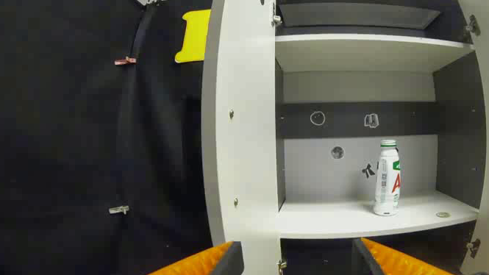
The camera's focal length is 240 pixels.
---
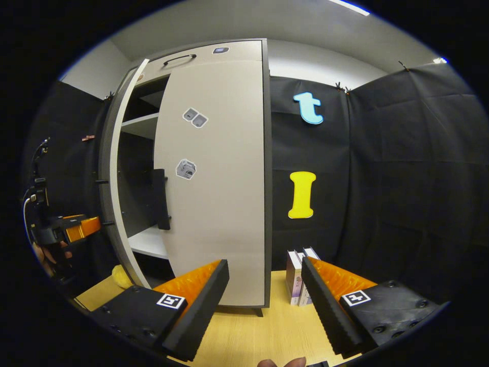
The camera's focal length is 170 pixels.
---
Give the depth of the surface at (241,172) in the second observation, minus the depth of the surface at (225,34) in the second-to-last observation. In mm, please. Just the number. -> 126
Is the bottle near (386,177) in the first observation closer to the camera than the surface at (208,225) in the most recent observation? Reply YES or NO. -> NO
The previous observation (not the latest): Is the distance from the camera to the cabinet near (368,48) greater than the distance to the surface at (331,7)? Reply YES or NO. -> NO
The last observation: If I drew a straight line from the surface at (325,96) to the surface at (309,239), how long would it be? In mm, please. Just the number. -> 1200
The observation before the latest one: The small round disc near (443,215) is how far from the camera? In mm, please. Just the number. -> 376
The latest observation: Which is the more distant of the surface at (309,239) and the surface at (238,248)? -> surface at (309,239)
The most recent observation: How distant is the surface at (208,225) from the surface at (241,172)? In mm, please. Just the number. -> 152
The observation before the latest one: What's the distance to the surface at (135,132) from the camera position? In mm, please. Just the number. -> 964
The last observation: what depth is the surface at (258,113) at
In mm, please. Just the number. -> 324
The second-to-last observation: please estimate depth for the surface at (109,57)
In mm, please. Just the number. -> 853
